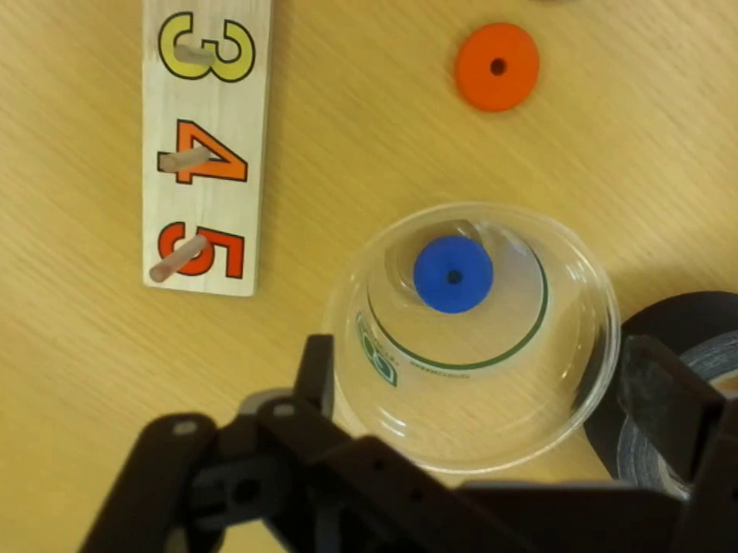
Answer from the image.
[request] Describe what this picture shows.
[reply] A dark gripper is over a wooden table holding a clear bowl with a round blue piece in it, a round orange piece, a numbered pegboard and a roll of tape.
[request] Quick check: how far is the round blue block at <453, 274> from the point at <718, 338>?
[reply] Approx. 118 millimetres.
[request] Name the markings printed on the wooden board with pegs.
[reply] the numbers 3, 4 and 5
[request] Is the round blue block at <453, 274> at less than 400 millimetres from the camera? True or false?
[reply] True.
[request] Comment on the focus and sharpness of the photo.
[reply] The image is slightly soft, with the dark gripper in the foreground looking blurrier than the objects on the table.
[request] The point at <718, 338> — depth?
[reply] Approx. 244 millimetres.
